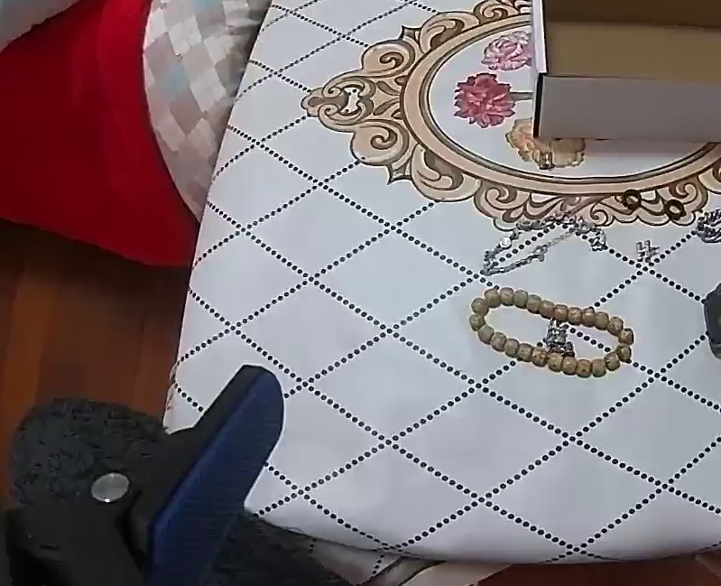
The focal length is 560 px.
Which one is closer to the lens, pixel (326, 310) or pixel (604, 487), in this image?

pixel (604, 487)

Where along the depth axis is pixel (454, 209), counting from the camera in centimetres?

35.0

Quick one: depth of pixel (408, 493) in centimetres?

30.9

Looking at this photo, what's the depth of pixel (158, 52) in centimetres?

42.8

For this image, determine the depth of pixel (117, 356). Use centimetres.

89.8

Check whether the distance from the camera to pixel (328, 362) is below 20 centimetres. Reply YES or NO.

NO

